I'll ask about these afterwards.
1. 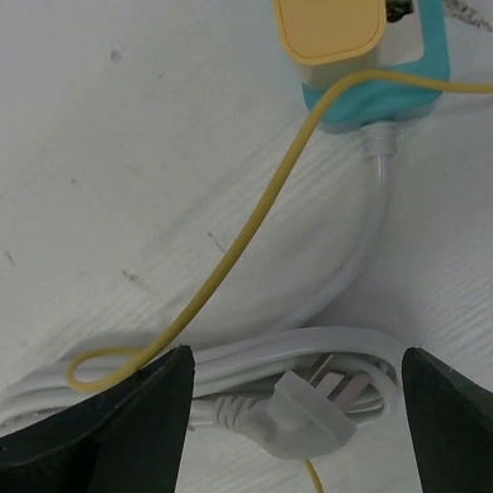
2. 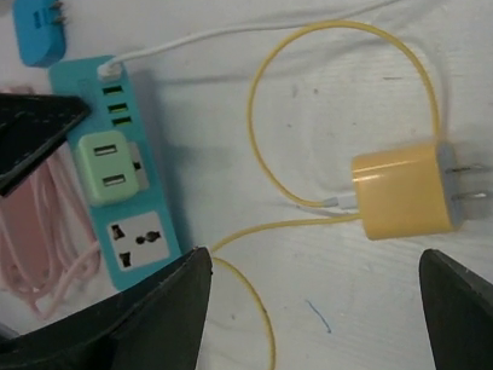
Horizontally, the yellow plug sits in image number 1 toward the right.
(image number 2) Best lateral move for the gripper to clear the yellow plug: left.
